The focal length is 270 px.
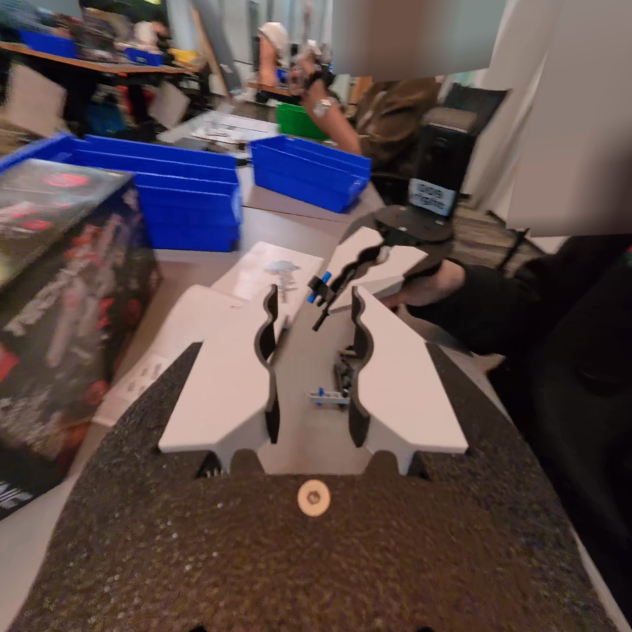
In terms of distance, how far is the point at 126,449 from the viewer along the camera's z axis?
6.1cm

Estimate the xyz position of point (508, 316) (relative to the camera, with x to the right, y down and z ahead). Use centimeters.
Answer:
(24.2, 0.0, 33.3)

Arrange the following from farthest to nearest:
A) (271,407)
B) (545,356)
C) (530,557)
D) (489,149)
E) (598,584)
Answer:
(489,149)
(545,356)
(598,584)
(271,407)
(530,557)

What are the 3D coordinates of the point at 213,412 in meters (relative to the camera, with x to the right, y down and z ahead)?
(-0.027, 0.026, 0.070)

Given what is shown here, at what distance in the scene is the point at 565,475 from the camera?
25.4 cm

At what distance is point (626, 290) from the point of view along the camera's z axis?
24.3 cm

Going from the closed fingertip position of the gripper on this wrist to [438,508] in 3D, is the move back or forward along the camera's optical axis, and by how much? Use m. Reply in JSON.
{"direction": "back", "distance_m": 0.104}

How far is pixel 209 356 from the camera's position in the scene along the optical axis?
0.088 meters

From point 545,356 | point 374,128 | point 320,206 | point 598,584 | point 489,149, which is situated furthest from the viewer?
point 489,149

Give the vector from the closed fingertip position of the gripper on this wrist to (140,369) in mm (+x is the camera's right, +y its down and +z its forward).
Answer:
(-182, 70, 123)

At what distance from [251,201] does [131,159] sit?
0.242 m

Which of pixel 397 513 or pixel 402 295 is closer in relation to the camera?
pixel 397 513

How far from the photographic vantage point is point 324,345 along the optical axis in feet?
1.132

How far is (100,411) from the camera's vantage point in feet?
0.789

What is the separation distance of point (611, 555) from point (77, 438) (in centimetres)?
44.2

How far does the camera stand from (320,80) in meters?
0.888

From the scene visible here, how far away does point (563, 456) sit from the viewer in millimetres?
258

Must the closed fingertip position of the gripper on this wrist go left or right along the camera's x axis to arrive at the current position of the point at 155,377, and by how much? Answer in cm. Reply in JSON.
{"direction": "left", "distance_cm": 16.5}

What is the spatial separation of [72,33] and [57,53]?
0.194 metres

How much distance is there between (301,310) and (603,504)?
35.3 centimetres

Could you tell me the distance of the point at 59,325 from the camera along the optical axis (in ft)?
0.618

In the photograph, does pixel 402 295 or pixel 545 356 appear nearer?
pixel 402 295

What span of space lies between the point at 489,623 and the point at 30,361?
9.50 inches

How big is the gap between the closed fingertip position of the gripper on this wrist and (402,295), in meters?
0.150

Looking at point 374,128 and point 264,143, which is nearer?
point 264,143

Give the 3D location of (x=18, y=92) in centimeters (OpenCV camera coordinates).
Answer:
(-238.4, -179.0, 212.8)

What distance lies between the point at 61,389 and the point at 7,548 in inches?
3.95
